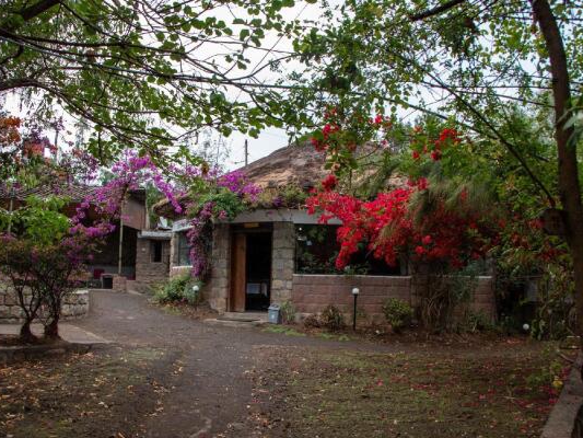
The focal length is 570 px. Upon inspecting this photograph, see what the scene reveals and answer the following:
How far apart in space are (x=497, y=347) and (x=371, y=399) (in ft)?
18.4

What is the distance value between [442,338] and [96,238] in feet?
22.5

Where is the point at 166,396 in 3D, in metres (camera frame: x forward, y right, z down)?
(5.98, -1.32, 1.88)

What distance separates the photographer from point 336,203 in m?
11.1

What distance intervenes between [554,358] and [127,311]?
31.3ft

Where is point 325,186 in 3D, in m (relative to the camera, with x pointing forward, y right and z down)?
(8.82, 0.52, -0.50)

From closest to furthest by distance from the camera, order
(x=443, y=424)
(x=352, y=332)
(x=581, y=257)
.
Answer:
1. (x=581, y=257)
2. (x=443, y=424)
3. (x=352, y=332)

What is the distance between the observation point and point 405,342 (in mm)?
11032

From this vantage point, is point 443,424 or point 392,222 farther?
point 392,222

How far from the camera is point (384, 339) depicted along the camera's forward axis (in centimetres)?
1117

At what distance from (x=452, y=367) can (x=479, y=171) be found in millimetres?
4462

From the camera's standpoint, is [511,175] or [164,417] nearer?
[511,175]

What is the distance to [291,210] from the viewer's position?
12971 mm

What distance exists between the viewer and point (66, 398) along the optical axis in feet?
17.6

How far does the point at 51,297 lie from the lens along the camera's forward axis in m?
7.94

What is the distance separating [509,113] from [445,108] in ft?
1.62

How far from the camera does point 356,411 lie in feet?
18.0

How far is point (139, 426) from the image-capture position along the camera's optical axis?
4.85m

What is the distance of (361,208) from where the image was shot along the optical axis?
36.1 feet

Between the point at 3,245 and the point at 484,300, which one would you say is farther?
the point at 484,300

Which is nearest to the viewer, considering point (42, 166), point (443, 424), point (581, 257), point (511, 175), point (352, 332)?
point (581, 257)

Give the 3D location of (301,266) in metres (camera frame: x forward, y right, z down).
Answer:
(13.04, 0.22, 1.08)

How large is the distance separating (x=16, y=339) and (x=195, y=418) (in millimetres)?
3908
